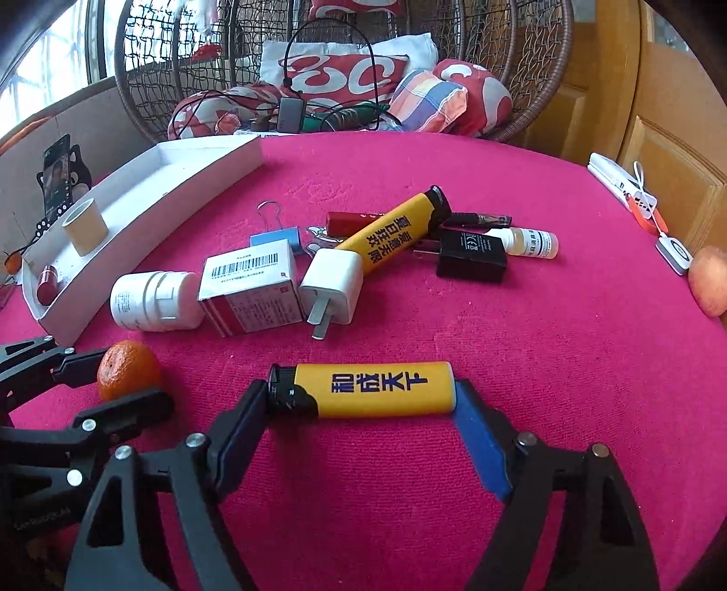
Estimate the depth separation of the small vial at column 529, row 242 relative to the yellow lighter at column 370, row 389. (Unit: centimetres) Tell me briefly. Roughly 5.8 cm.
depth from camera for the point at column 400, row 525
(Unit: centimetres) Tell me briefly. Roughly 8.4 cm from the viewpoint.
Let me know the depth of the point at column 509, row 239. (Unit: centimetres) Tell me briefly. It's about 16.9 cm away.
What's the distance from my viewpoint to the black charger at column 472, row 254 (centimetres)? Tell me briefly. That's 15.2 cm.
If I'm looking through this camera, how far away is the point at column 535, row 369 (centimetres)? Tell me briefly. Maybe 12.3 cm.
